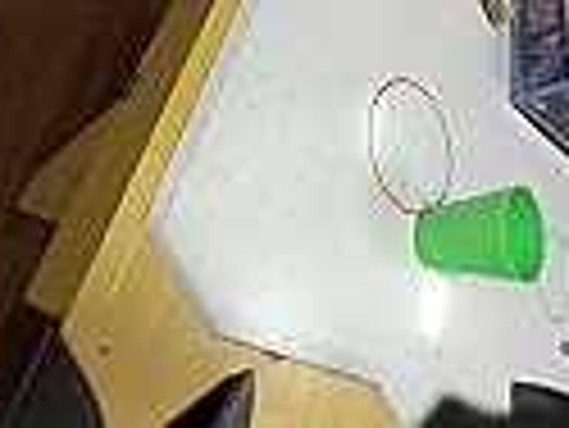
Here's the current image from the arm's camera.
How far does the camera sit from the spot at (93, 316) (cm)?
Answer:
Approximately 18.9 centimeters.
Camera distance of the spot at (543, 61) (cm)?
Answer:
Its depth is about 47.6 centimeters.
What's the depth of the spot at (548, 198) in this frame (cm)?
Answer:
Approximately 55.4 centimeters.
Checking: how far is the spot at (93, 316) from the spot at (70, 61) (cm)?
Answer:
Straight line: 90.9 centimeters.
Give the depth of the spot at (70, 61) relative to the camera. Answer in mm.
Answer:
The depth is 926 millimeters.
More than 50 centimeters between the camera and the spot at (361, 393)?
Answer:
no
